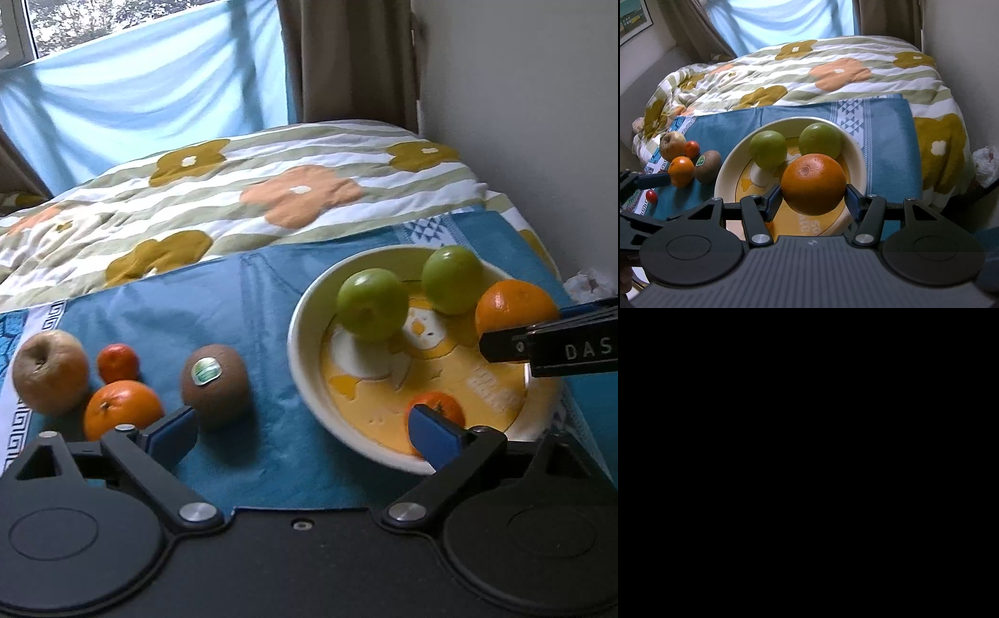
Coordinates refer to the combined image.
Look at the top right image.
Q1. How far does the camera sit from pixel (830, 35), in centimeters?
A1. about 130.6 centimeters

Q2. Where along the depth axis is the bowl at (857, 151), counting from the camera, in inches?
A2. about 8.1 inches

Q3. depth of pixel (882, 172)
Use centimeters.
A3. about 21.2 centimeters

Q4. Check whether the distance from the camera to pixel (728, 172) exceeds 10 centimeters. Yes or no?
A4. yes

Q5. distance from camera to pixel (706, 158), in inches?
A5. about 10.1 inches

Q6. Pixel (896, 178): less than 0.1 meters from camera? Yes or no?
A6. no

